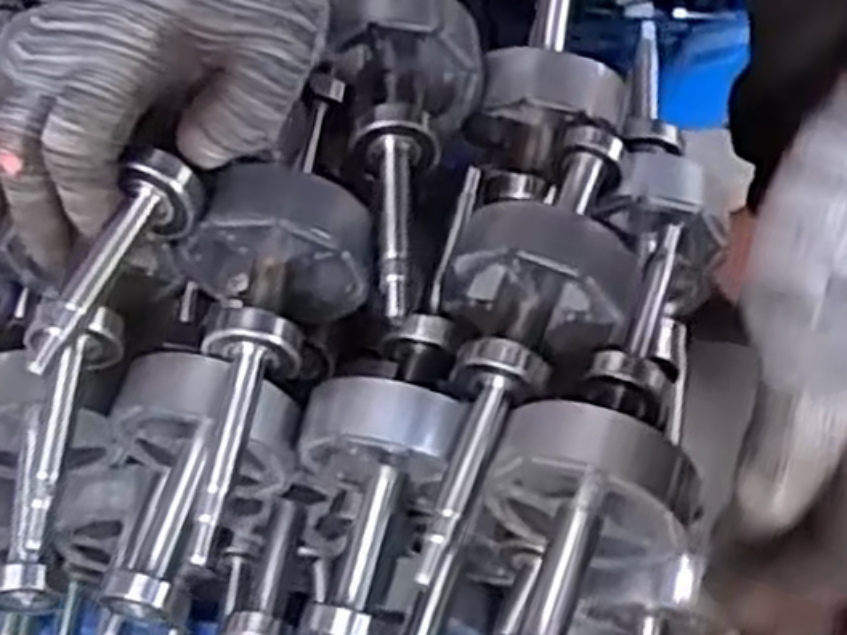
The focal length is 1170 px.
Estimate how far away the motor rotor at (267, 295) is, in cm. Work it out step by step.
Edge pixels: (371, 219), (186, 552)
Real span ≈ 15.1 cm
Apparent span = sqrt((371 - 186)^2 + (552 - 219)^2) = 381 px
Depth = focal length * real span / apparent span = 1170 * 15.1 / 381 = 46.4 cm
